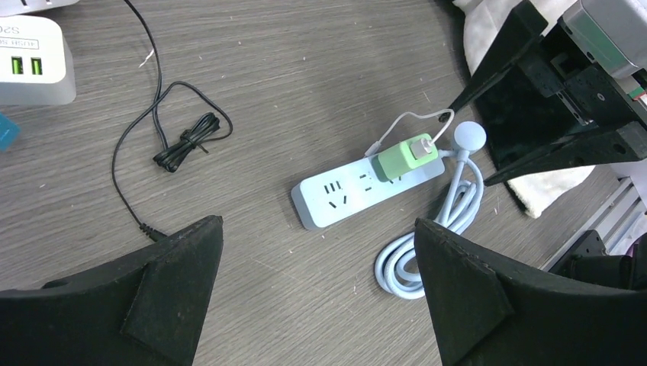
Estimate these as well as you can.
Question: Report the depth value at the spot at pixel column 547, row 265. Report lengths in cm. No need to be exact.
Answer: Around 44 centimetres.

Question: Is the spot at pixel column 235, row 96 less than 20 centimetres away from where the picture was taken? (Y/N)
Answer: N.

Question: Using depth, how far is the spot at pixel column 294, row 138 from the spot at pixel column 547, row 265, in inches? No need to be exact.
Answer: Around 15 inches.

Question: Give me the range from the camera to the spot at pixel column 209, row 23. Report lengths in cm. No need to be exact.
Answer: Around 31 centimetres.

